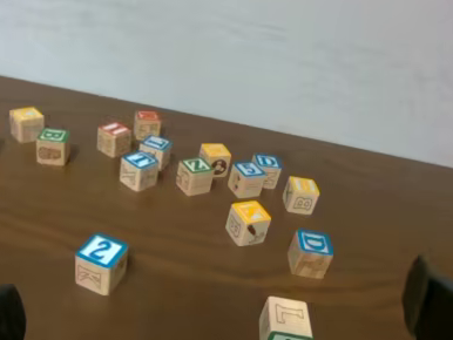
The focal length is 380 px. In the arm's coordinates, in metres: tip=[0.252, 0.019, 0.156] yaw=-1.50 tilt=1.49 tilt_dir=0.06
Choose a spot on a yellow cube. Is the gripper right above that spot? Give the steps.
Yellow cube: at (249, 221)
Where the gripper would land: below the picture
Gap right in the picture ≈ 0.061 m
Gap up in the picture ≈ 0.222 m
Picture right, in the arm's axes = (cos(yaw), sin(yaw)) = (cos(-1.50), sin(-1.50)) = (0.071, -0.997)
Picture up, in the arm's axes = (-sin(yaw), cos(yaw)) = (0.997, 0.071)
Move = gap right × picture right + gap up × picture up = 0.061 × (0.071, -0.997) + 0.222 × (0.997, 0.071) = (0.226, -0.045) m
Target = tip + move = (0.252, 0.019) + (0.226, -0.045) = (0.478, -0.026) m
Length of the move = √(0.226² + (-0.045)²) = 0.230 m
Lined up (within 0.02 m)? 0.230 ≥ 0.02, so no
